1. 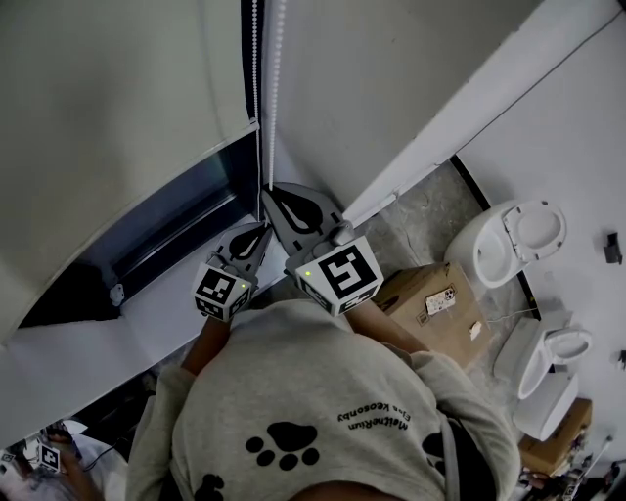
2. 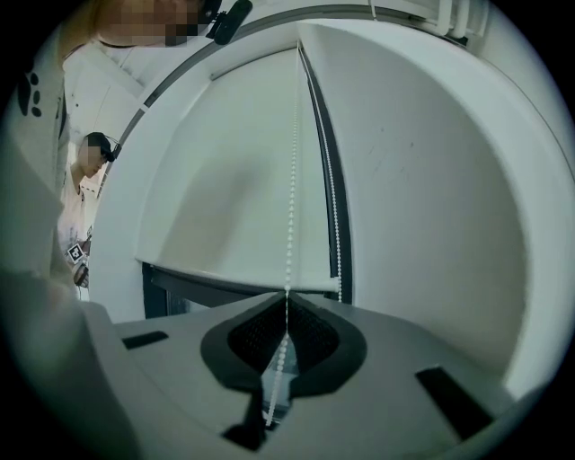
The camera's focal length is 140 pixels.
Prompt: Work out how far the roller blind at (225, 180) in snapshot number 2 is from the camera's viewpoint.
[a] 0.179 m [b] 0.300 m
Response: [b] 0.300 m

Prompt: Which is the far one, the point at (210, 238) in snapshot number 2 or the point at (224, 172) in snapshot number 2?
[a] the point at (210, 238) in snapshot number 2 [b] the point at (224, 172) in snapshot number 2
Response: [b] the point at (224, 172) in snapshot number 2

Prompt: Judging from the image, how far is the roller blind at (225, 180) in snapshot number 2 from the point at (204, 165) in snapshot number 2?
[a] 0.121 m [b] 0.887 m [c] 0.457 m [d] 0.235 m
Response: [a] 0.121 m

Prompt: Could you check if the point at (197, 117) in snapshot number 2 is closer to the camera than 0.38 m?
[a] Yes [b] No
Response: [b] No

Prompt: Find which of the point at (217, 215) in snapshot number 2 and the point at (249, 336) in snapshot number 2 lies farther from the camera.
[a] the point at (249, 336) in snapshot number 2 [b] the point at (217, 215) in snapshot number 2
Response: [b] the point at (217, 215) in snapshot number 2

